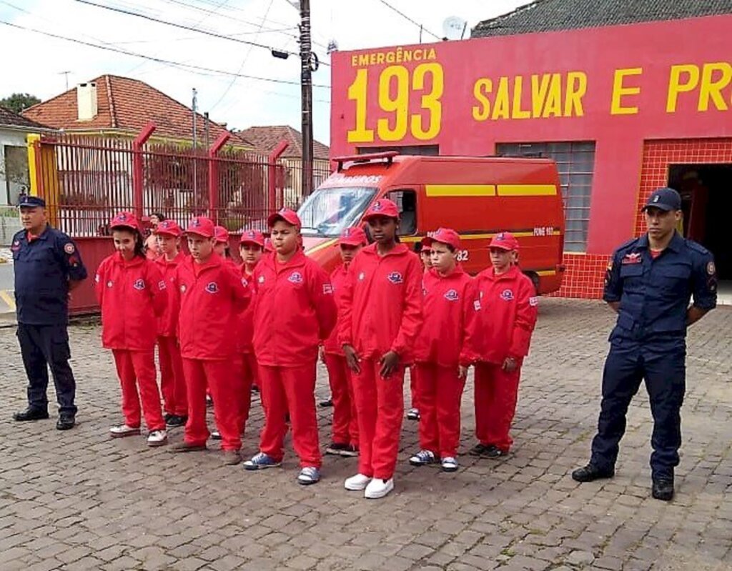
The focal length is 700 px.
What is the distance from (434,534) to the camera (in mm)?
4000

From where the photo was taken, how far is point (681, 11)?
59.8 ft

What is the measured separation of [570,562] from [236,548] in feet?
5.85

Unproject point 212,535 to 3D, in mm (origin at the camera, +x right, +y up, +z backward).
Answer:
(-865, -1411, -3973)

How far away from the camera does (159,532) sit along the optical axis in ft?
13.1

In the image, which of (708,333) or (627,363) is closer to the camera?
(627,363)

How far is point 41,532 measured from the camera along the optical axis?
13.1ft

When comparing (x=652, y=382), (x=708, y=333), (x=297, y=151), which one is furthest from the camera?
(x=297, y=151)

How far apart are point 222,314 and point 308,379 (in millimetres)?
856

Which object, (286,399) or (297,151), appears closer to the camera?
(286,399)

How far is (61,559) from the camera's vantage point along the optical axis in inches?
145

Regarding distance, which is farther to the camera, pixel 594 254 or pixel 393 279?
pixel 594 254

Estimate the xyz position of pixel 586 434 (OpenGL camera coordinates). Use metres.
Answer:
(1.84, -1.24, -5.89)

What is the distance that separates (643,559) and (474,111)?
12.2 m

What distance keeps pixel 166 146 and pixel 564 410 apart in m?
8.87

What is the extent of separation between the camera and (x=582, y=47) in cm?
1371

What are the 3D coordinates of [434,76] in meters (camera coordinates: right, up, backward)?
(1.46, 4.46, -15.06)

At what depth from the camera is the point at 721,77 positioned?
41.2 feet

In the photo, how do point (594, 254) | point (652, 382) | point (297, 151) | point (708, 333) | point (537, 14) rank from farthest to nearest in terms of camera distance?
point (297, 151), point (537, 14), point (594, 254), point (708, 333), point (652, 382)

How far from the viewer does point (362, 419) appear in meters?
4.64

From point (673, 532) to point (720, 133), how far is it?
10.5m

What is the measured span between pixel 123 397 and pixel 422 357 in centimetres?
252

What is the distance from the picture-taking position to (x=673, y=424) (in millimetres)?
4492
